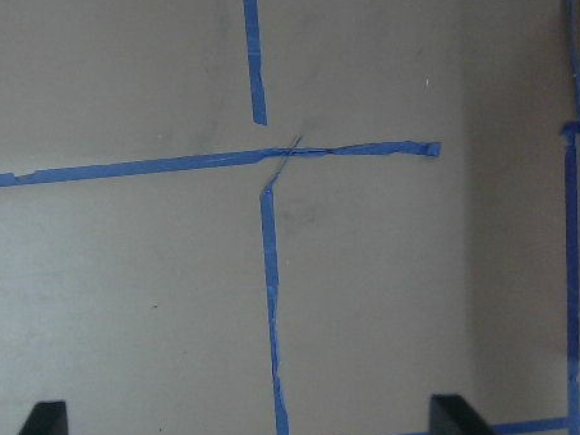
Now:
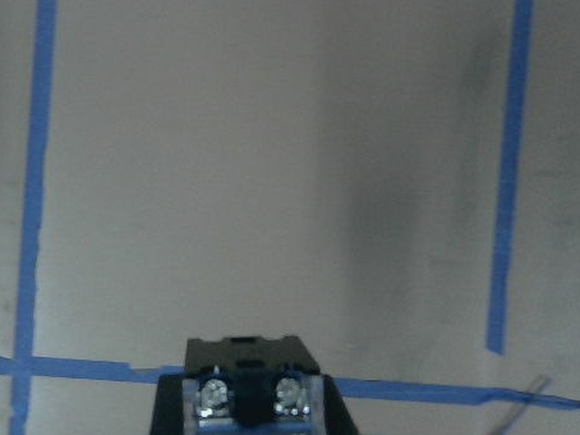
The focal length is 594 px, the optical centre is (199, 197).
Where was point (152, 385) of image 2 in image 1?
[31, 185]
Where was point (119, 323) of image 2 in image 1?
[0, 146]
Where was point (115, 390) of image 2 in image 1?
[7, 192]
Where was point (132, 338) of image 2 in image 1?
[11, 155]
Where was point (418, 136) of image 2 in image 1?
out of view
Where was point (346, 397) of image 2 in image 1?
[164, 172]
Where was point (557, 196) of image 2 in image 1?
[285, 7]
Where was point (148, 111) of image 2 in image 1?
out of view
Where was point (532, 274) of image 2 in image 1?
[277, 65]
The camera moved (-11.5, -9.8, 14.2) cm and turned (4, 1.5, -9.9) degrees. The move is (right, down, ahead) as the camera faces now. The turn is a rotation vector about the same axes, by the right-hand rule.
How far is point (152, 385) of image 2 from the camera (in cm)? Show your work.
Same point in image 1: (31, 185)
Lens distortion: small
Without the rotation = (31, 185) rotated by (-4, -1.5, 9.9) degrees = (15, 196)
Disparity in y = 196 - 385 = -189 px
Pixels from centre = 196 - 197 = -1 px
Depth = (focal length × move down - pixels from centre × move ahead) / disparity = (594 × (-9.8) - (-1) × 14.2) / (-189) = (-5821.2 - (-14.2)) / (-189) = -5807 / (-189) = 30.7 cm
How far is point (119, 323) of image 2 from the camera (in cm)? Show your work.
Same point in image 1: (0, 146)
Lens distortion: small
Without the rotation = (0, 146) rotated by (-4, -1.5, 9.9) degrees = (-8, 152)
Disparity in y = 152 - 323 = -171 px
Pixels from centre = 152 - 197 = -45 px
Depth = (focal length × move down - pixels from centre × move ahead) / disparity = (594 × (-9.8) - (-45) × 14.2) / (-171) = (-5821.2 - (-639)) / (-171) = -5182.2 / (-171) = 30.3 cm
